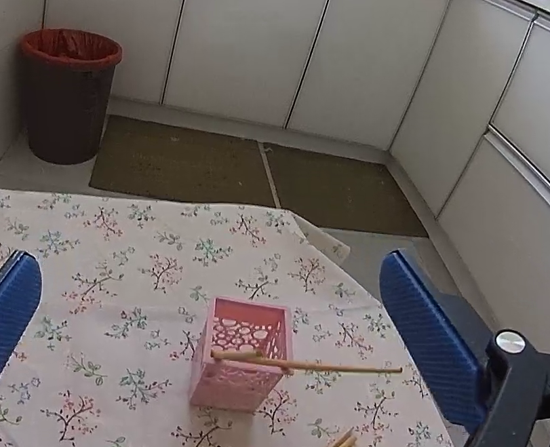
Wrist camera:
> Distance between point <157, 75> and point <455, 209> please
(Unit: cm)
approximately 93.9 cm
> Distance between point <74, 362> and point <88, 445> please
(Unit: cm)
approximately 9.2 cm
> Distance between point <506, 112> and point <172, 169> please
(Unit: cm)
approximately 90.2 cm
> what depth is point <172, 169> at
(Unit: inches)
approximately 43.8 in
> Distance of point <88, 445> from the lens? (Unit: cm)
approximately 31.4 cm
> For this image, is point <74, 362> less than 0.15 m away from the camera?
no
